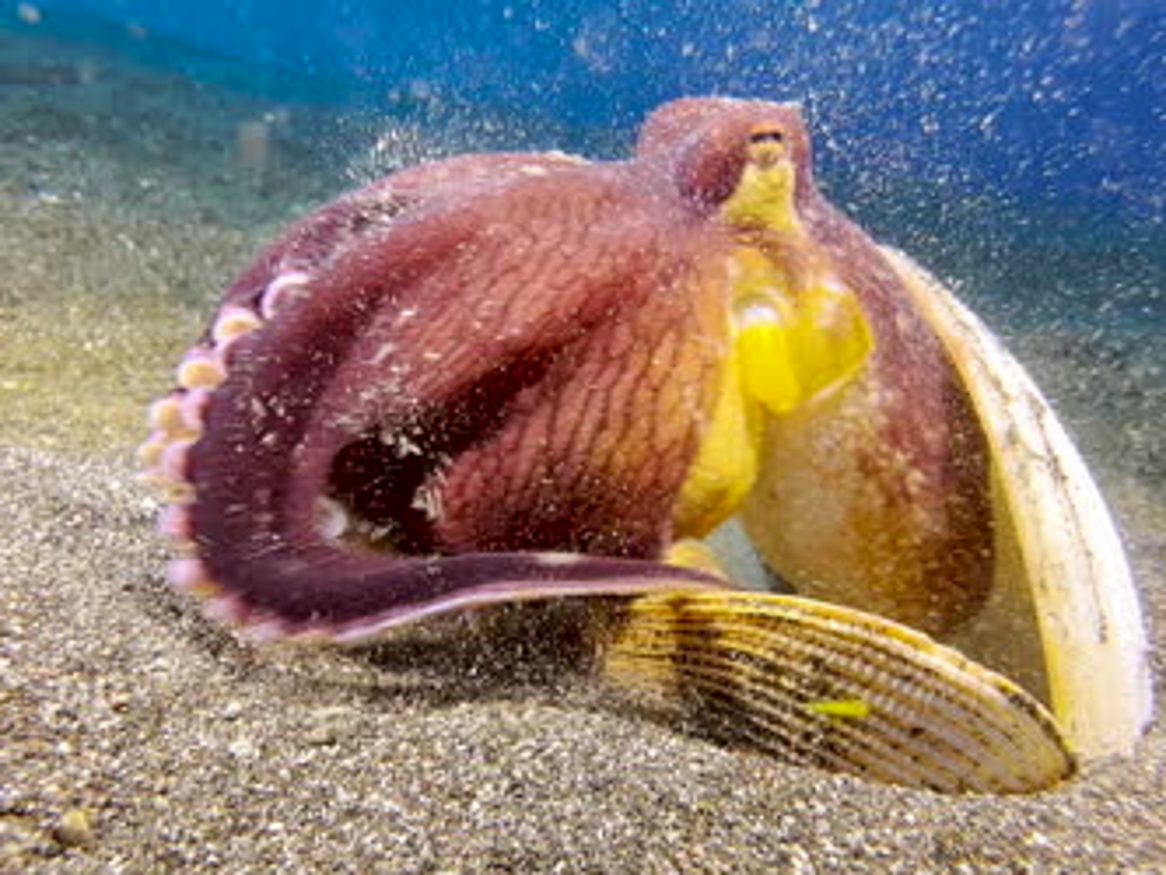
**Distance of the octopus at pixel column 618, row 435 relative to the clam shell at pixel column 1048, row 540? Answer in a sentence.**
It's about 60 millimeters.

